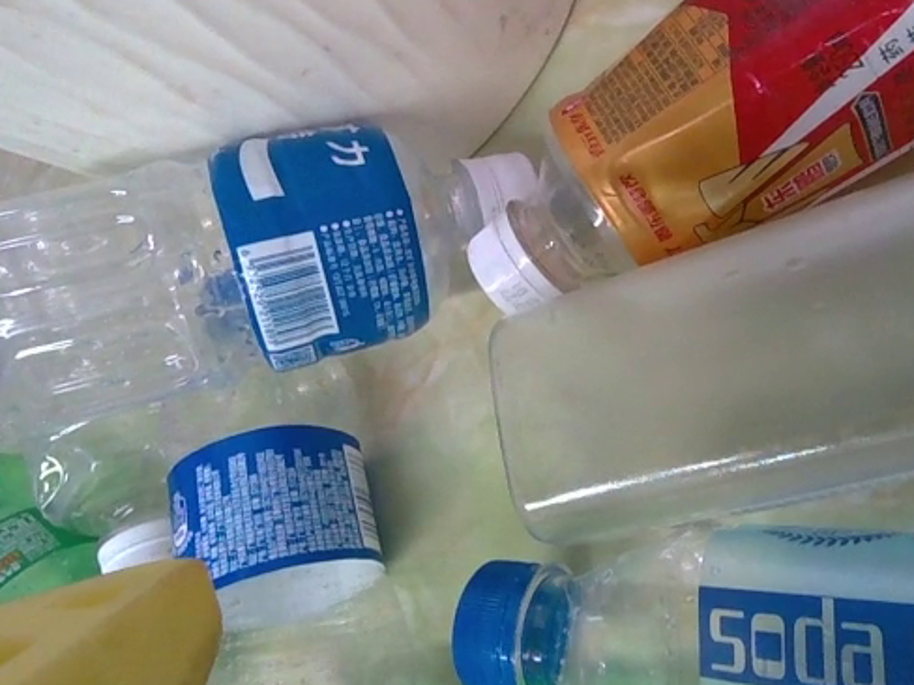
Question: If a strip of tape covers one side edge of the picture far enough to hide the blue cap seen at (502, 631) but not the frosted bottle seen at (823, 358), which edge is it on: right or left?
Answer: left

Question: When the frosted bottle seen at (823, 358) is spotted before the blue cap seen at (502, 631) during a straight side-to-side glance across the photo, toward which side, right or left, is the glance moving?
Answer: left

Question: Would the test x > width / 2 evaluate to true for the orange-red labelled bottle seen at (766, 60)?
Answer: yes

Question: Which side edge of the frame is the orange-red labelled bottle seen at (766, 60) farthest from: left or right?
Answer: left

